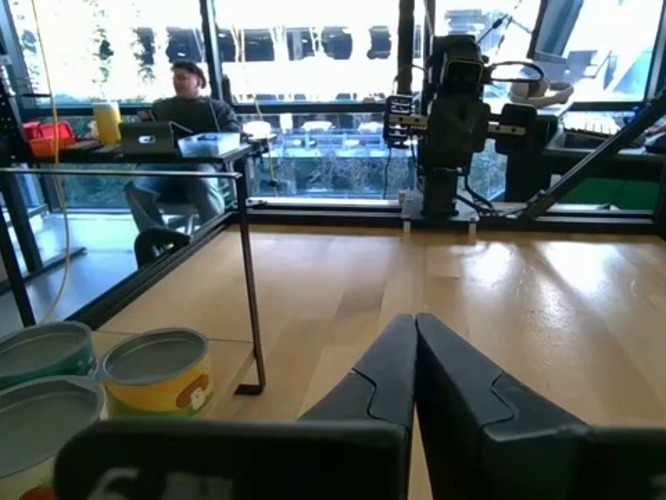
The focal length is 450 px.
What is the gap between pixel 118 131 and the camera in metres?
2.263

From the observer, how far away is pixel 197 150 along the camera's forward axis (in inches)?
82.11

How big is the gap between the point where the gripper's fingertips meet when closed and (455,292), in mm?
429

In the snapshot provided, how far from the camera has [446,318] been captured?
46.3 cm

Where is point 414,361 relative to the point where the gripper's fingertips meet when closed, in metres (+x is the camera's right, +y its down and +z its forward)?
(-0.005, -0.001, -0.031)

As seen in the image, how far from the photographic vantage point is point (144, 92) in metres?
3.108

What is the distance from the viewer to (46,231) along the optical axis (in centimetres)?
345.7

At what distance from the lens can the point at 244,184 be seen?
323mm

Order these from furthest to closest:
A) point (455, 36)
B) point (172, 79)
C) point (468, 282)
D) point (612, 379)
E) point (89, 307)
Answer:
point (172, 79) → point (455, 36) → point (468, 282) → point (89, 307) → point (612, 379)

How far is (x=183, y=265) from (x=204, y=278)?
0.187ft

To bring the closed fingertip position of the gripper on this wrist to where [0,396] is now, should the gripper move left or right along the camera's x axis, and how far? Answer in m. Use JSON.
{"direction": "left", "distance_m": 0.178}

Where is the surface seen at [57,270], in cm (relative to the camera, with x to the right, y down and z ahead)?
(-169.3, 12.5, 289.5)

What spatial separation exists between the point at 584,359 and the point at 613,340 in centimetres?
5.1

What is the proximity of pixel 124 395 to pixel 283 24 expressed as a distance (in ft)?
10.185

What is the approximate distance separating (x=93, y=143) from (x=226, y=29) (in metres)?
1.257

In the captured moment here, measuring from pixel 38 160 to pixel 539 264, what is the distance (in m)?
2.391

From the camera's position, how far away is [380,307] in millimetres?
491

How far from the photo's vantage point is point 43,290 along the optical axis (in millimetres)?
2623

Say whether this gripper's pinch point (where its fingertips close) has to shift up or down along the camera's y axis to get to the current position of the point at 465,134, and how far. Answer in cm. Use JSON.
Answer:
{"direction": "up", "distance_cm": 16.2}

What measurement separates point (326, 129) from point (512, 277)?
2750mm

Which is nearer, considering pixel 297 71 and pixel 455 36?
pixel 455 36

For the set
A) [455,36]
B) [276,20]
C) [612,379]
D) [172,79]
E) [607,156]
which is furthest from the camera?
[276,20]

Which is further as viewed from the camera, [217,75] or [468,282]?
[217,75]

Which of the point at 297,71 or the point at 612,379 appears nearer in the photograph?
the point at 612,379

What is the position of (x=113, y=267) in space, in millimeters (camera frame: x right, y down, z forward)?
(-1344, 108, 2862)

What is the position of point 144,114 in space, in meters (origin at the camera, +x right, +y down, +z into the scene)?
(-0.921, -0.667, 2.291)

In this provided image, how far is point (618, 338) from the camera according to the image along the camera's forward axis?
1.358 feet
